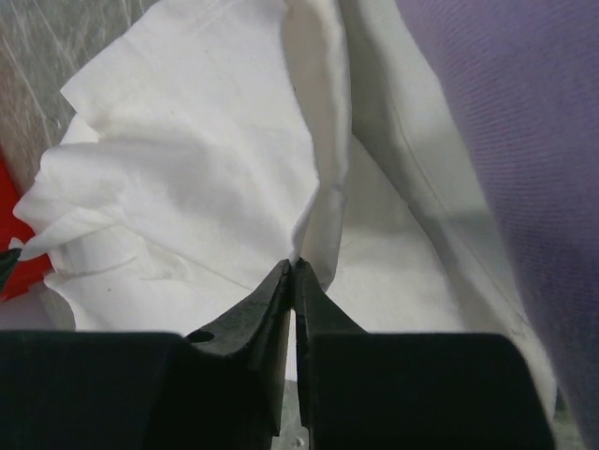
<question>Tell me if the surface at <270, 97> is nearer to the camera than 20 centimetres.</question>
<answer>yes</answer>
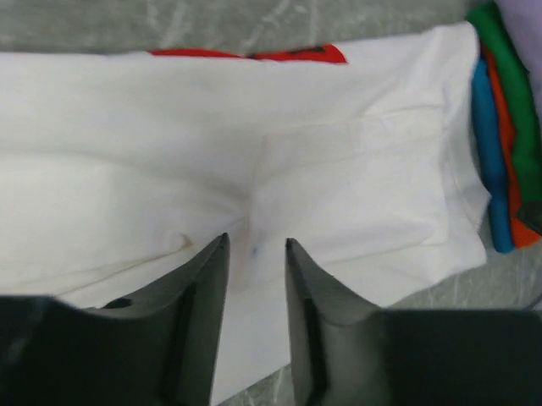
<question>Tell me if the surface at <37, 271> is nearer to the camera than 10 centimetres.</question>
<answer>no</answer>
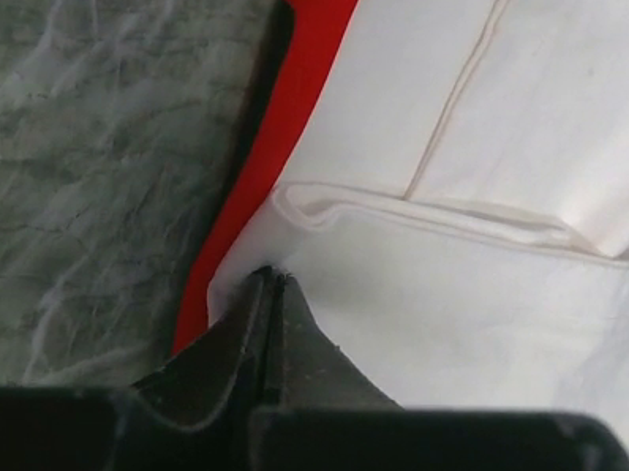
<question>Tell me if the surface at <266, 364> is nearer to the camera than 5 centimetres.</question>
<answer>no</answer>
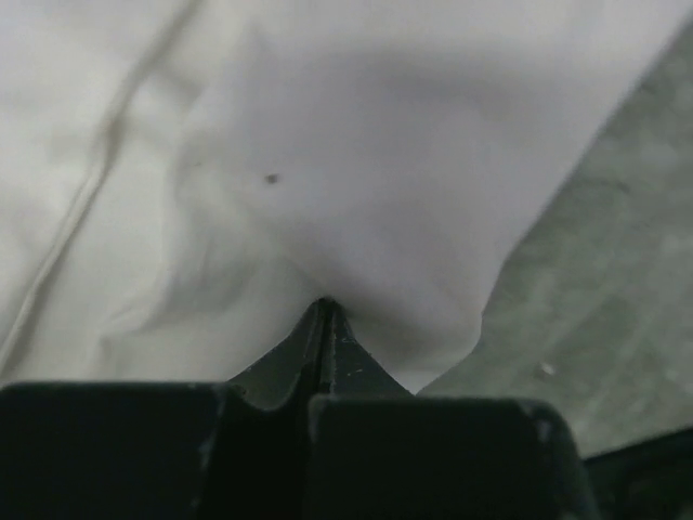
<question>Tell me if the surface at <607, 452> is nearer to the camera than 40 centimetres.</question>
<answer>yes</answer>
